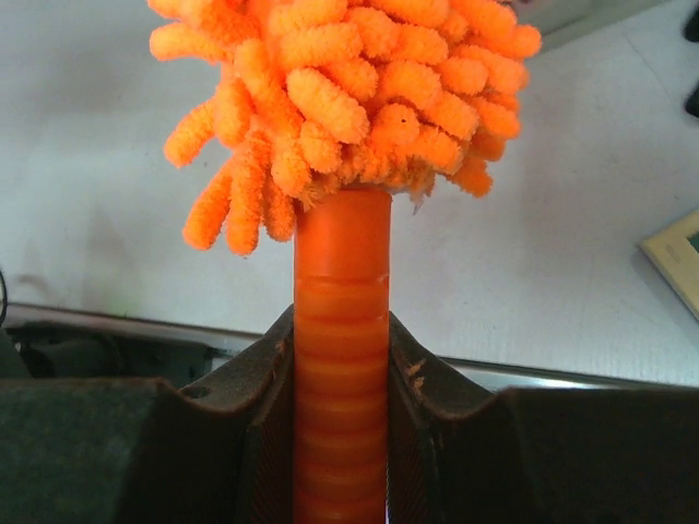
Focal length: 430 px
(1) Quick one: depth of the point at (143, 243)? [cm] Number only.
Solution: 35.5
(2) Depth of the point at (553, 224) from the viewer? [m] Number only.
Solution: 0.251
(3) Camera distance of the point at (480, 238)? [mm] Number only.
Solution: 265
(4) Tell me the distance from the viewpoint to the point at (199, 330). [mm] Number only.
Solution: 335
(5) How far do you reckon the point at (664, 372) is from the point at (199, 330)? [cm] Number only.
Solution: 30.5
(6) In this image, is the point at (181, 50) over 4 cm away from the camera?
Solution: yep
